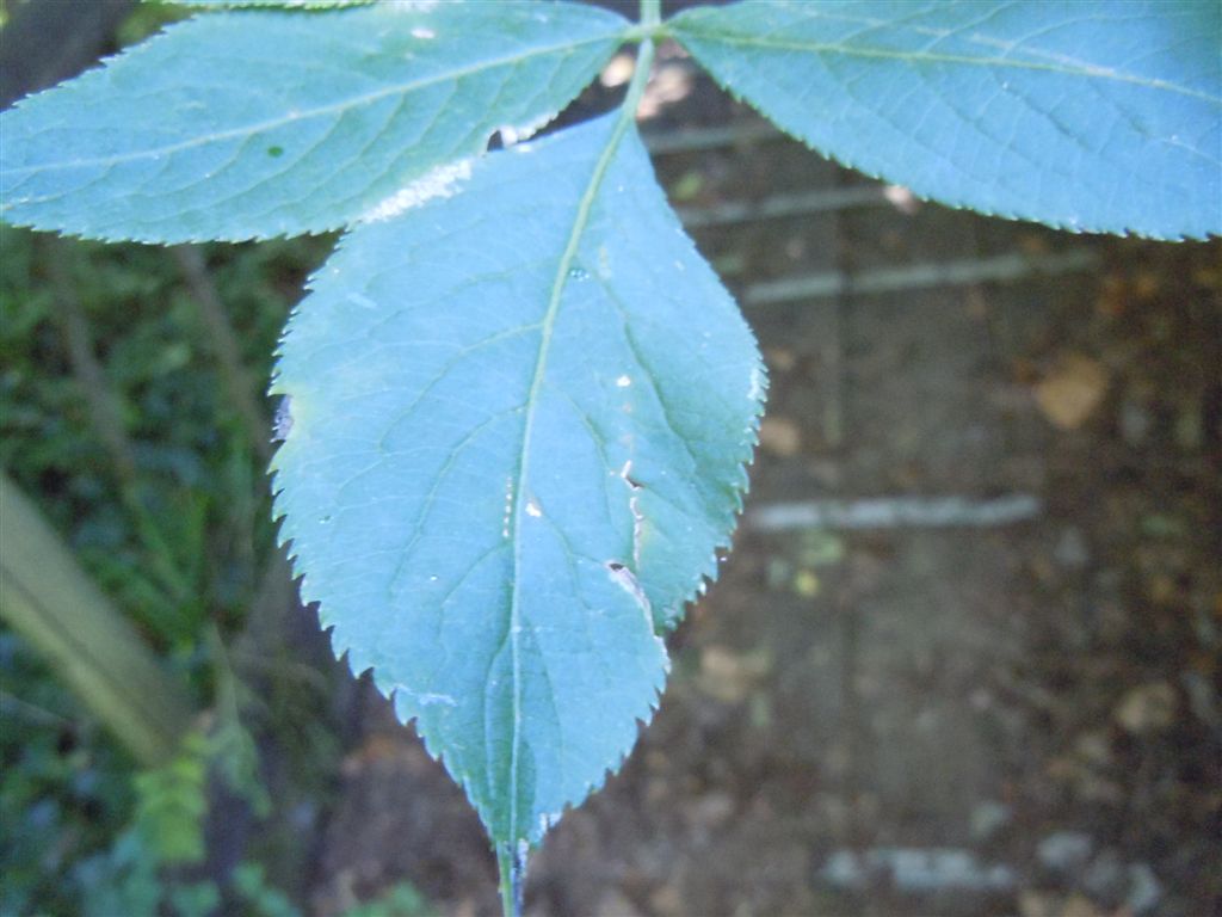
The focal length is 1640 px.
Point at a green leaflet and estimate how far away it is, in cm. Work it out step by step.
Position in the image: (519, 457)
Edges: (495, 836), (544, 140)
Size in the image = √((544 − 495)² + (836 − 140)²) = 698 px
Actual size ≈ 8.8 cm
Distance from the camera = focal length × actual size / size in the image = 1640 × 8.8 / 698 = 20.7 cm
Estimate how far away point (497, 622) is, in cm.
19.6
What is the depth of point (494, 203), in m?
0.219
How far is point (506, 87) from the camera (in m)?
0.225
